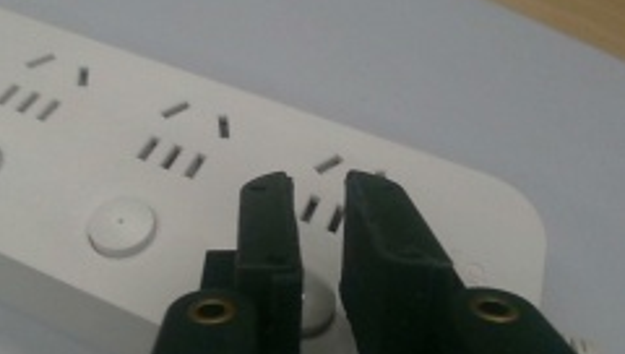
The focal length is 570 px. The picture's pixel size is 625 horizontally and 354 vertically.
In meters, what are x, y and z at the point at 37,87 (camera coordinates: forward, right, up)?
(0.138, -0.070, 0.023)

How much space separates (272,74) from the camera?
19.8cm

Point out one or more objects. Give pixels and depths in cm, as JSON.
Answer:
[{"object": "strip", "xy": [29, 157], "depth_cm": 12.4}]

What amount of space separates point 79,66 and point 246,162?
0.054 meters

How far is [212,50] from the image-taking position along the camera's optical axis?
0.202 metres

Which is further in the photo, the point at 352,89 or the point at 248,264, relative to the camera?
the point at 352,89

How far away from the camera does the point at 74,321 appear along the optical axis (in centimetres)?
12.2

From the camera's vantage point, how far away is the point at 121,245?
0.112 meters

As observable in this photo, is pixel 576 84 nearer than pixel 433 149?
No

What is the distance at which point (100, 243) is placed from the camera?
11.2 centimetres

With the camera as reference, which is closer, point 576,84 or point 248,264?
point 248,264

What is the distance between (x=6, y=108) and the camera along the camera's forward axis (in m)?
0.133

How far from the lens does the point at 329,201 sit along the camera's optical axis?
127mm

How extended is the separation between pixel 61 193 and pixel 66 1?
4.84 inches

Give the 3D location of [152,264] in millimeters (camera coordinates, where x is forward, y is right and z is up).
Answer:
(112, -33, -18)

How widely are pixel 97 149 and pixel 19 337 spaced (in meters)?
0.050

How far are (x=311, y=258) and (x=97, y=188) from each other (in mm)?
52

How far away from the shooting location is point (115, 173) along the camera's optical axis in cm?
12.5
